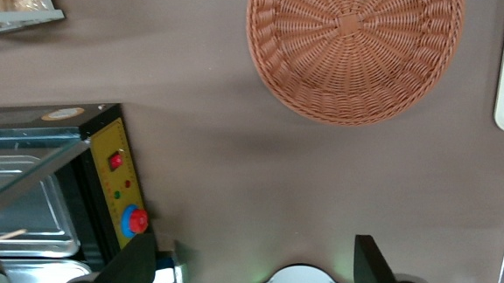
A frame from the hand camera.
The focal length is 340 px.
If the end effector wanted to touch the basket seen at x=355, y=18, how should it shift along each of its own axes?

Right by 0.123 m; up by 0.160 m; forward by 0.369 m.

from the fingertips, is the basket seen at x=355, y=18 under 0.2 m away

No.

